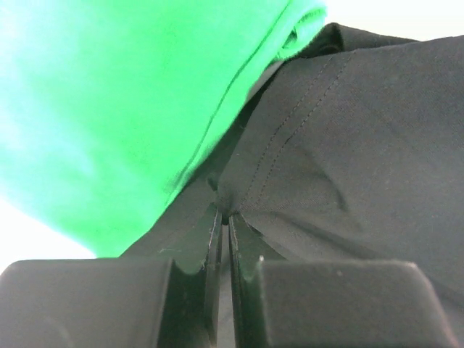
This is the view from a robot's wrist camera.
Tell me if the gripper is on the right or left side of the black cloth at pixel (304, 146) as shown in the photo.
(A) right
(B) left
B
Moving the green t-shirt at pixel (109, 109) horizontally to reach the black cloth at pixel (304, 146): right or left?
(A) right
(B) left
A
